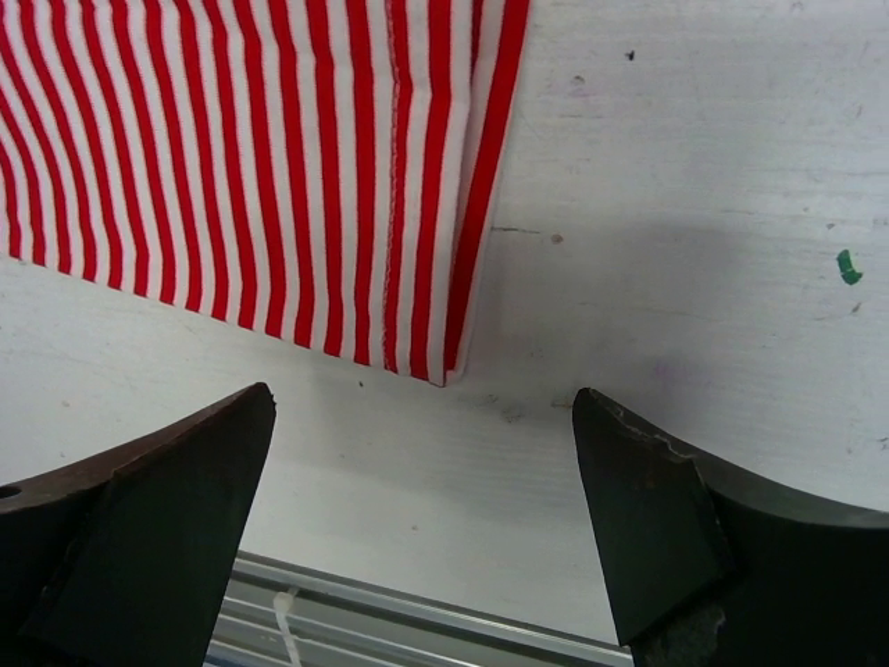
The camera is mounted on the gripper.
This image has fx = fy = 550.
[request] For alignment with the striped cloth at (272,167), is a rightward move of the end effector required? Write 1 for yes and 0 for no.
[reply] 0
[request] With 0.7 in more along my pointing direction, would I still be short of the striped cloth? Write 1 for yes and 0 for no.
[reply] 1
